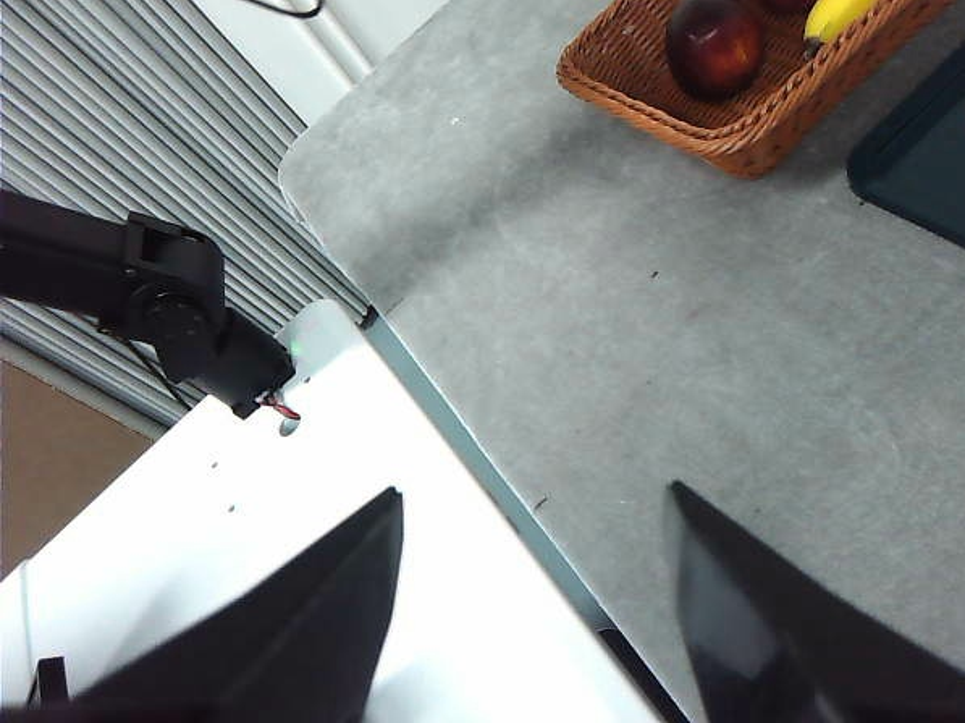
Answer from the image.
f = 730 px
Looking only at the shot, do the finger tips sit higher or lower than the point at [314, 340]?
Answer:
lower
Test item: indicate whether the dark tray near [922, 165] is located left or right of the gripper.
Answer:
right
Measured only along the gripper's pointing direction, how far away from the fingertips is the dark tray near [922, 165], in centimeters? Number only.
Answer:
30.4
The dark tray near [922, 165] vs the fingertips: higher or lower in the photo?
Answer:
higher
